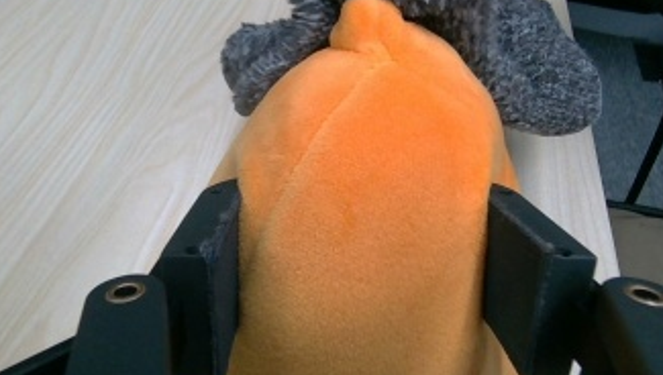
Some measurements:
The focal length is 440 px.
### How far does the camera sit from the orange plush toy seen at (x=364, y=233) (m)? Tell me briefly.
About 0.081 m from the camera.

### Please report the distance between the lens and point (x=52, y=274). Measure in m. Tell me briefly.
Around 0.215 m.

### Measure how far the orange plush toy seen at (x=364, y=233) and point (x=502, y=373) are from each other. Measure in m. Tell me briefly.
Best guess: 0.044 m.

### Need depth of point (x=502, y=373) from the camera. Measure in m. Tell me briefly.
0.093 m or so.

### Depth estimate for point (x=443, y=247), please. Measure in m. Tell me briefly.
Depth: 0.083 m.

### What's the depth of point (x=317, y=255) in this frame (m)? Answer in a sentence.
The camera is 0.080 m from point (x=317, y=255).

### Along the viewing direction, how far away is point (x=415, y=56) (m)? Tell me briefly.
Depth: 0.095 m.

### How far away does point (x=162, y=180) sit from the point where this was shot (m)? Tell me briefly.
Estimated at 0.249 m.

